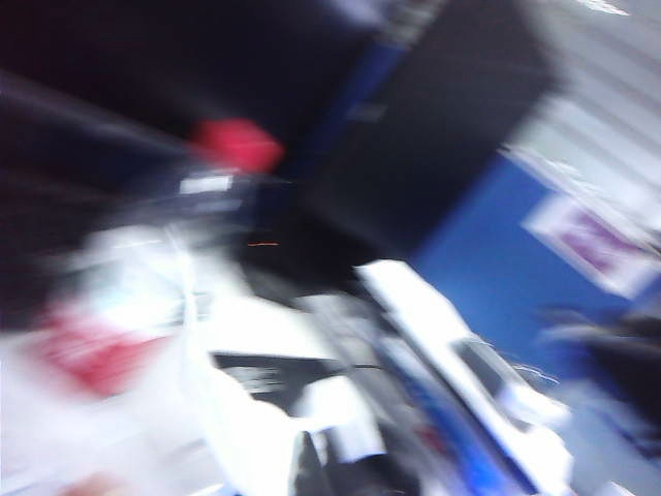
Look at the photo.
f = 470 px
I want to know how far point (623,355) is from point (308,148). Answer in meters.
0.471

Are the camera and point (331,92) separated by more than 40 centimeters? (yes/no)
Yes

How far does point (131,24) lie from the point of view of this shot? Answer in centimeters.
33.6

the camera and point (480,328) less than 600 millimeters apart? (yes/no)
No

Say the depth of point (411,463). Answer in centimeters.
53.1

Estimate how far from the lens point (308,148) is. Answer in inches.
25.4

